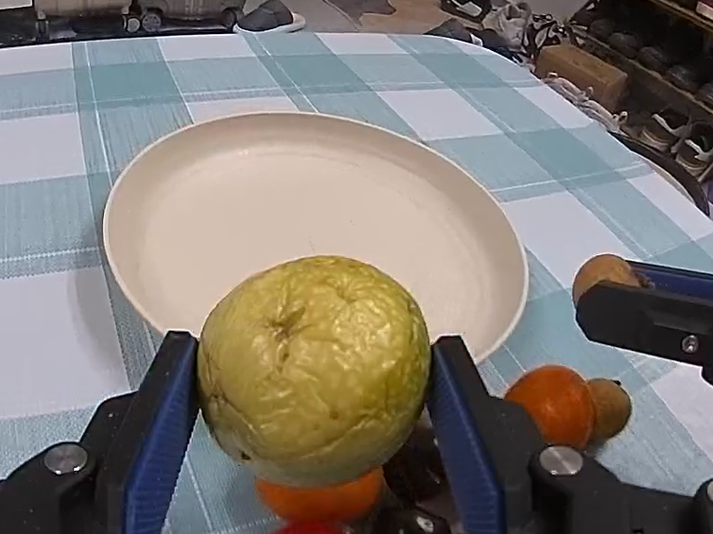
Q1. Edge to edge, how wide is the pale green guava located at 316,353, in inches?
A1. 1.8in

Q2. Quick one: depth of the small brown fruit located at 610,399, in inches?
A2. 8.9in

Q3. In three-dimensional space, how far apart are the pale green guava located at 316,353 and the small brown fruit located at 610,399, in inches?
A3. 7.5in

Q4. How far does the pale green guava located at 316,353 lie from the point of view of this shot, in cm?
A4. 10.6cm

